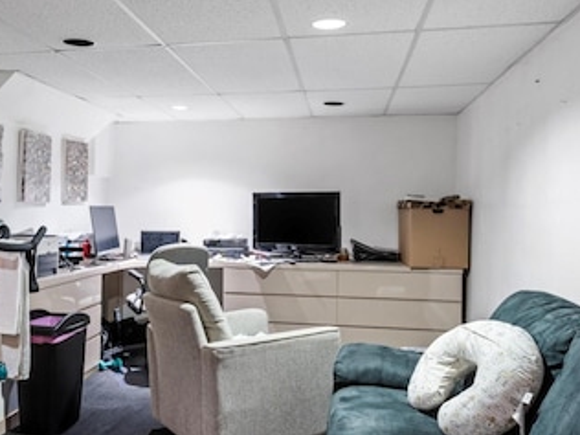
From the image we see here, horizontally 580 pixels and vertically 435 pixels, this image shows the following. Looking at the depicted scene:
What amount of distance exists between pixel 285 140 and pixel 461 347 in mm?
3522

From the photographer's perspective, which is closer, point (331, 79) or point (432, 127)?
point (331, 79)

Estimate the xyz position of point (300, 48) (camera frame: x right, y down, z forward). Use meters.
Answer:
(0.04, -0.95, 3.11)

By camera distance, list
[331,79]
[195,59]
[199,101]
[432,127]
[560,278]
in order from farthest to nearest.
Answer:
[432,127]
[199,101]
[331,79]
[195,59]
[560,278]

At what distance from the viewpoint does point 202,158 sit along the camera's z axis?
555 cm

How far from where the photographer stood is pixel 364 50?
125 inches

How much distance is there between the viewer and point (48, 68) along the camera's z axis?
11.1ft

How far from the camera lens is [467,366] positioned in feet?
7.78

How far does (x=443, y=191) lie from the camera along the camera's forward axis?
5.41 meters

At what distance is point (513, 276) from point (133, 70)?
2661mm

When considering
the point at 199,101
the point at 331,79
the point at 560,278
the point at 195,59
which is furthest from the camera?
the point at 199,101

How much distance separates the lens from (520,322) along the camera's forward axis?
247 cm

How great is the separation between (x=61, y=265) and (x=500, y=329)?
3001 mm

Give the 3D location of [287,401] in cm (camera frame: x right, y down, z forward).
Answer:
(-3, 95, 288)

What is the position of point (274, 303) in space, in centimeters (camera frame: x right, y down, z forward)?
(-16, 76, 485)

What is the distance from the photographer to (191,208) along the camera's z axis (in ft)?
18.3

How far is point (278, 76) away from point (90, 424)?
8.36 ft

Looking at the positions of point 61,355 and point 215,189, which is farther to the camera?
point 215,189

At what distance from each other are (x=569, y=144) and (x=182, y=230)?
12.4ft

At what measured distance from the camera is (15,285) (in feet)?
8.91

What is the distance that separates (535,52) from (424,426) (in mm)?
2090

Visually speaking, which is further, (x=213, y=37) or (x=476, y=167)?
(x=476, y=167)

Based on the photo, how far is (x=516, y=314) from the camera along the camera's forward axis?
2567 mm
